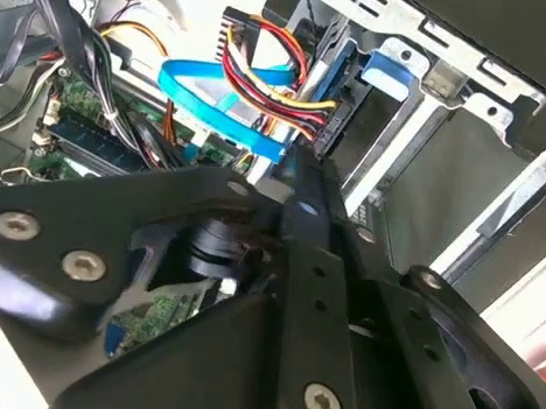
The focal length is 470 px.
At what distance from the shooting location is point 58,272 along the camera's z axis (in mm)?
68

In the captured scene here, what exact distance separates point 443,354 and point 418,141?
0.258 m

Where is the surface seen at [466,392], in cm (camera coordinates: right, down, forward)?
(3.2, 3.2, 7.7)

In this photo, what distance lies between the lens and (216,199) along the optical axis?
106 mm

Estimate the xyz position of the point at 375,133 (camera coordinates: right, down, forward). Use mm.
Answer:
(38, -27, 172)

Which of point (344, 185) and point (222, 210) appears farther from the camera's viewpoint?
point (344, 185)

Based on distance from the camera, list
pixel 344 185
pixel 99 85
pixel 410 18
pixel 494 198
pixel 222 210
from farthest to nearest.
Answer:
1. pixel 99 85
2. pixel 344 185
3. pixel 494 198
4. pixel 410 18
5. pixel 222 210

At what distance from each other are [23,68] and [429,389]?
356 millimetres

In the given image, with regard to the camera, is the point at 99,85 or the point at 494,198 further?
the point at 99,85

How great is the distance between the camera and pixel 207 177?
4.34 inches

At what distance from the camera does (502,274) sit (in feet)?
0.556

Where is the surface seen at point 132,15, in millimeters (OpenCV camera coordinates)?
(-94, -126, 307)

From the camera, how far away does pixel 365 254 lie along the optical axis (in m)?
0.117

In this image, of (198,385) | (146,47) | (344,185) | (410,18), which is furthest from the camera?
(146,47)

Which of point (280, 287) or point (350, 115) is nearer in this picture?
point (280, 287)

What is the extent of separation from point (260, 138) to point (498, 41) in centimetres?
8.3

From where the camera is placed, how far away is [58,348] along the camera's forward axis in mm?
67

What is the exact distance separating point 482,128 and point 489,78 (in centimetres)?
11.1

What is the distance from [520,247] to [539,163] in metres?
0.031

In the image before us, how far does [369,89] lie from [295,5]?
0.041 meters

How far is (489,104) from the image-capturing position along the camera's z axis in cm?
15.5

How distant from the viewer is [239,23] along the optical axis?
174 mm

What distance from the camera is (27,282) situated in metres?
0.064
